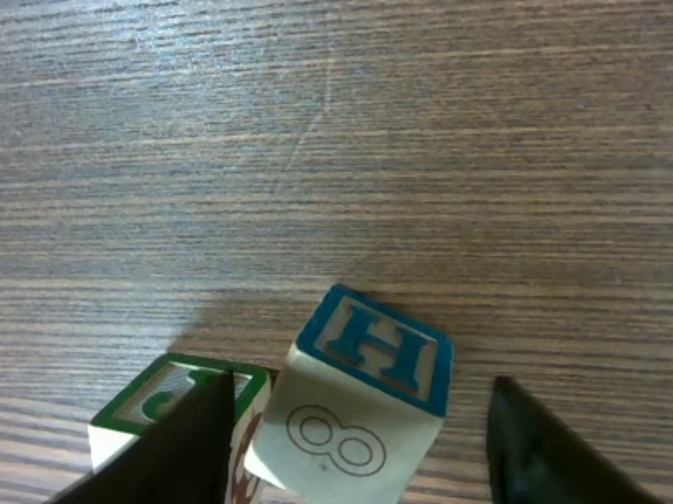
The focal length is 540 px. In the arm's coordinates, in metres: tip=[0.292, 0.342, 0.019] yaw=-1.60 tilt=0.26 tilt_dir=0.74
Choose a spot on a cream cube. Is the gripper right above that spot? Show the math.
Cream cube: at (356, 410)
Where the gripper would land: (361, 395)
Gap right in the picture ≈ -0.001 m
Gap up in the picture ≈ -0.003 m
Picture right, in the arm's axes = (cos(yaw), sin(yaw)) = (cos(-1.60), sin(-1.60)) = (-0.029, -1.000)
Picture up, in the arm's axes = (-sin(yaw), cos(yaw)) = (1.000, -0.029)
Move = gap right × picture right + gap up × picture up = -0.001 × (-0.029, -1.000) + (-0.003) × (1.000, -0.029) = (-0.003, 0.001) m
Target = tip + move = (0.292, 0.342) + (-0.003, 0.001) = (0.289, 0.343) m
Length of the move = √((-0.003)² + 0.001²) = 0.003 m
Lined up (within 0.02 m)? 0.003 < 0.02, so yes
